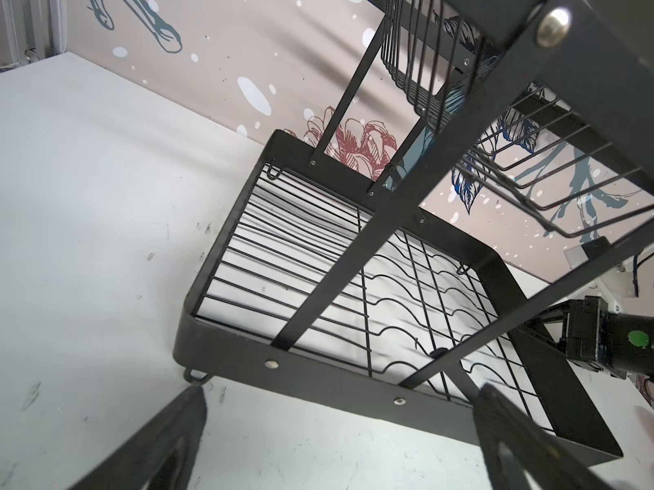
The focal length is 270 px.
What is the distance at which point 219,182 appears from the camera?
34.7 cm

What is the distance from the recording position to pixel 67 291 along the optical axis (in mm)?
198

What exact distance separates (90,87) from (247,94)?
19.8 centimetres

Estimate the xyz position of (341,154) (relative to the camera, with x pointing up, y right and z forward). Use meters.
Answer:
(0.162, 0.028, 0.521)

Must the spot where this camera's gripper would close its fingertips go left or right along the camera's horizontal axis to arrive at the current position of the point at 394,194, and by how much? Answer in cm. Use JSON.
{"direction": "right", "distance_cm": 2.8}

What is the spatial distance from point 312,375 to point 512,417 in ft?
0.46

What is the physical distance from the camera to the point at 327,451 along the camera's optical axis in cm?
20.8

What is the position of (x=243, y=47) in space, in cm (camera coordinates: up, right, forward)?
(27.6, -12.5, 41.1)

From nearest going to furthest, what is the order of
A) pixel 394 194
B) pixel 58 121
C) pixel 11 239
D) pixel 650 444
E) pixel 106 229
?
pixel 394 194, pixel 11 239, pixel 106 229, pixel 58 121, pixel 650 444

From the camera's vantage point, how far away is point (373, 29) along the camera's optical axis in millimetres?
404

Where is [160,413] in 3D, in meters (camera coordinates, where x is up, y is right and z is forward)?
(-0.045, -0.047, 0.081)

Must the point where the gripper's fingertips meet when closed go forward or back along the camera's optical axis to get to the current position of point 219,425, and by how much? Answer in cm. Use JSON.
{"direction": "forward", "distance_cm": 9.3}

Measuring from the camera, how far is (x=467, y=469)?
0.831 ft

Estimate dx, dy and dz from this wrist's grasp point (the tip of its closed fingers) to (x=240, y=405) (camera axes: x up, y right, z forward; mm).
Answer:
(-58, -64, 107)

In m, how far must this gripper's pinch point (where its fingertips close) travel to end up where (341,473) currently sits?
0.15

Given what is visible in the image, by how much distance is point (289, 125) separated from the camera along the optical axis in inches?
19.01

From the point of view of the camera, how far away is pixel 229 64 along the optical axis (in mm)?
424

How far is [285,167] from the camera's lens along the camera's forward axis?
0.39m

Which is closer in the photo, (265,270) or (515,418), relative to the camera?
(515,418)

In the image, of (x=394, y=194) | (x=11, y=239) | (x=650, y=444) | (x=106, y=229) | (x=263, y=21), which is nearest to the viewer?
(x=394, y=194)

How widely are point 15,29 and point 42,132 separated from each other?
0.682 feet

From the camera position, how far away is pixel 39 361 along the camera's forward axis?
0.555 ft

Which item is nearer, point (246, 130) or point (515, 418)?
point (515, 418)

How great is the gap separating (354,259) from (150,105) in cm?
39.5

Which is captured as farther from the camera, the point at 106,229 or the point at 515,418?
the point at 106,229

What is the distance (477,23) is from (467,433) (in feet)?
0.97

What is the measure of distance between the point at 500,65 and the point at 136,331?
25.0 centimetres
